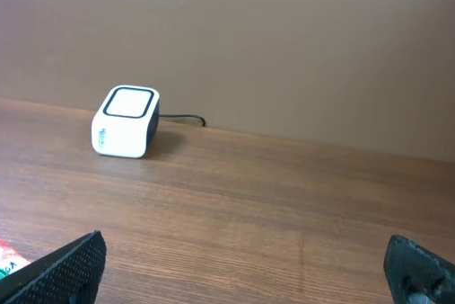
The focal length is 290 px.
Question: sideways offset the white barcode scanner near (125, 122) vs gripper
1. 7.8 inches to the right 2. 7.8 inches to the left
Answer: 2

Question: How far in the gripper's pointing direction does the white barcode scanner near (125, 122) lie beyond the fingertips?
1. 45.6 inches 2. 81.0 inches 3. 25.7 inches 4. 14.5 inches
Answer: 4

